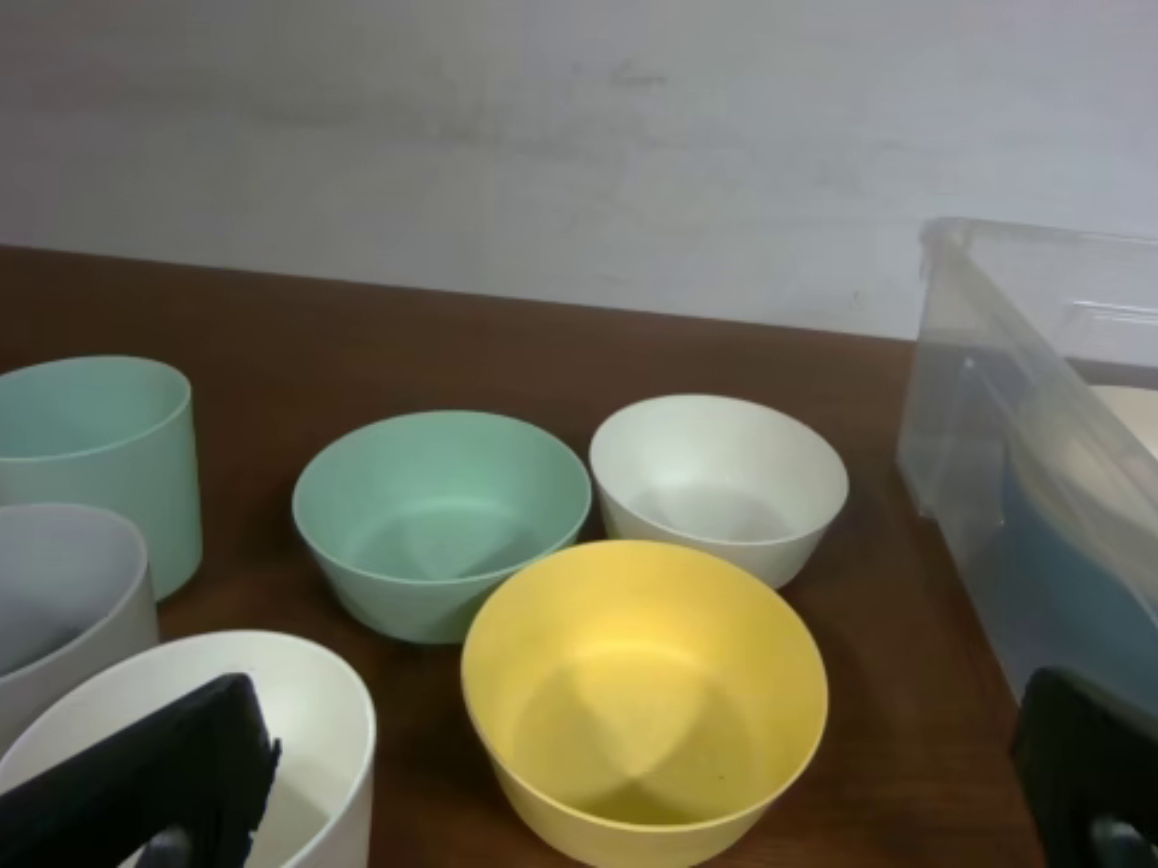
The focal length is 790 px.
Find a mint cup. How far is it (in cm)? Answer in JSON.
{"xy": [66, 432], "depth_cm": 31.2}
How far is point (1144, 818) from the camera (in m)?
0.072
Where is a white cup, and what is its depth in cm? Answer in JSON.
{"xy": [13, 587], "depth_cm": 23.9}
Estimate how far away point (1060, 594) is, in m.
0.283
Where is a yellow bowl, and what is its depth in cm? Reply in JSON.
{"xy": [640, 659], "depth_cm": 30.7}
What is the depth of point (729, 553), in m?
0.313
